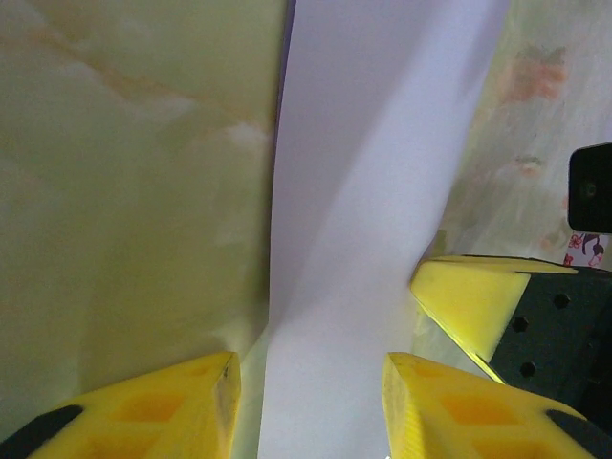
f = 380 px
<question>How far away does the point at (363, 348) sit from the point where this was shot (millimeters)? Roughly is fine.</question>
<answer>Around 147 mm.</answer>
<question>depth check: the point at (127, 117) vs the point at (256, 273), which is farther</question>
<answer>The point at (256, 273) is farther.</answer>
<question>Depth reading at the point at (406, 169) (millimeters)? Roughly is fine.</question>
<answer>About 133 mm.</answer>
<question>How far is it from the point at (363, 348) over to the point at (256, 273) (millimeters)? Roughly is fine.</question>
<answer>Roughly 73 mm.</answer>
<question>Ranking the point at (361, 260) and the point at (365, 82) by distance from the camera, which comes out farther?</question>
<answer>Probably the point at (361, 260).</answer>
<question>How far is it from the point at (428, 85) over to the point at (365, 82) (millimeters)? Roughly is fine.</question>
<answer>roughly 37 mm</answer>
<question>How far is the point at (428, 85) from where the picture was taken (millimeters)? Roughly is fine.</question>
<answer>129 mm from the camera.</answer>
